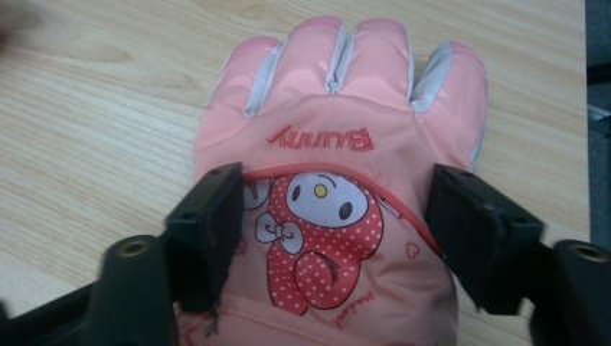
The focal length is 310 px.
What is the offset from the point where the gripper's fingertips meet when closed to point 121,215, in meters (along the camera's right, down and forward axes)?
(-0.079, 0.010, 0.007)

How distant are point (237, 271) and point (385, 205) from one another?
44mm

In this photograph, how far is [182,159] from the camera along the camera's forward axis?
0.131 meters

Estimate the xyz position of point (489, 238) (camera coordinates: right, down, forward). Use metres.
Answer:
(0.040, 0.014, 0.067)

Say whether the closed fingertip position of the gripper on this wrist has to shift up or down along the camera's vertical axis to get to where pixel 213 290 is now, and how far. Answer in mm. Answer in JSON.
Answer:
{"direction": "down", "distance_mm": 20}

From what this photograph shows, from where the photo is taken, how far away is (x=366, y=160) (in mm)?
87

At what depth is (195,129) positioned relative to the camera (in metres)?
0.138

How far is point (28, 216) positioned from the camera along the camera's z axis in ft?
0.378

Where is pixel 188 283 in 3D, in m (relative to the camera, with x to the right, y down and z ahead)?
(-0.026, 0.025, 0.069)

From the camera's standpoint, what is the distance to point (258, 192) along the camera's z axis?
91 mm

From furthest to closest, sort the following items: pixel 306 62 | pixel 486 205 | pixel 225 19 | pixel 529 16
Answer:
pixel 529 16 → pixel 225 19 → pixel 306 62 → pixel 486 205

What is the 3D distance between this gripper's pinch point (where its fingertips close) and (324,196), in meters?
0.027

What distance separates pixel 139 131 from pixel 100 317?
104mm

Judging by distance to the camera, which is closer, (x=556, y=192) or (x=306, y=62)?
(x=306, y=62)

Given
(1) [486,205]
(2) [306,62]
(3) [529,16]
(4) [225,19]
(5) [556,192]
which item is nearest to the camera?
(1) [486,205]

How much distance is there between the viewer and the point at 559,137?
6.21 inches

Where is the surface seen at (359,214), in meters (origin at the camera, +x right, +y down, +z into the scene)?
(0.015, 0.011, 0.084)

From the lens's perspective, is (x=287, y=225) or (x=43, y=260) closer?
(x=287, y=225)

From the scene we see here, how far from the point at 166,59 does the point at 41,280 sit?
106 mm

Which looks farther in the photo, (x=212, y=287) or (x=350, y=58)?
(x=350, y=58)

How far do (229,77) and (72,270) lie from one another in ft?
0.289

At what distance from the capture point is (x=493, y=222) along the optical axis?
0.066 meters

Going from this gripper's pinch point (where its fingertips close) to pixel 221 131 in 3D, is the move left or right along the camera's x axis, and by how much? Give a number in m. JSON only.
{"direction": "left", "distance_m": 0.036}

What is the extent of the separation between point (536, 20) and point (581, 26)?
0.029m

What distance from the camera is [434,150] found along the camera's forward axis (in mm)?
96

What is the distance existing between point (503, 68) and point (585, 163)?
64 mm

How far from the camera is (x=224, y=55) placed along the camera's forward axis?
0.517ft
